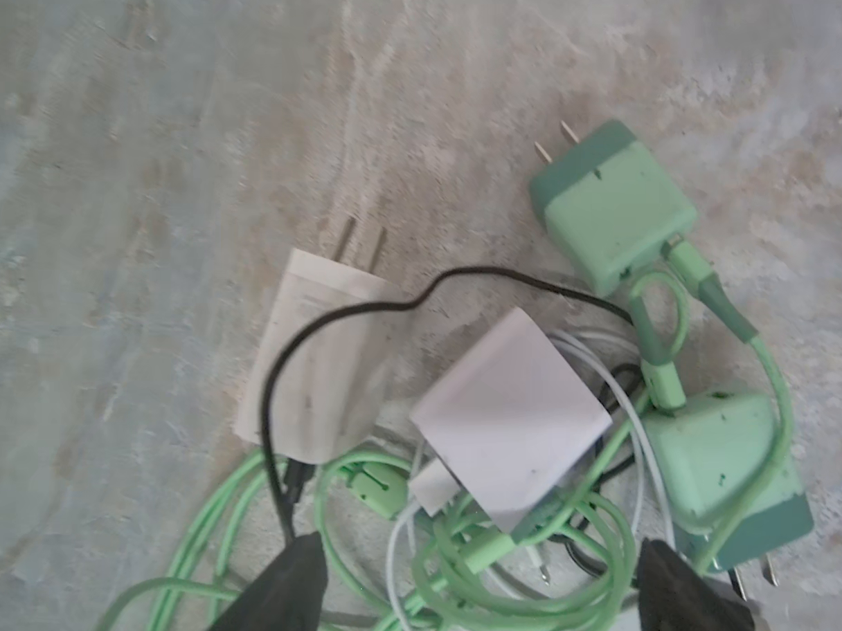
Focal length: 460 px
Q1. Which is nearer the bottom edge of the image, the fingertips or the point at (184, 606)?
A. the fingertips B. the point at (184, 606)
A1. B

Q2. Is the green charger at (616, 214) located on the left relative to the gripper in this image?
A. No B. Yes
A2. A

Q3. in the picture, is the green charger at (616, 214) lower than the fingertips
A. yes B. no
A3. B

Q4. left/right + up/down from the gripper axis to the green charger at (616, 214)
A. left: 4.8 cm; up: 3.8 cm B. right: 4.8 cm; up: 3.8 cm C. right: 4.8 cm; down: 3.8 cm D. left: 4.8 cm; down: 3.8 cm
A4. B

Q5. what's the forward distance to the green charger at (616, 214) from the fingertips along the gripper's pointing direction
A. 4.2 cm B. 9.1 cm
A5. B

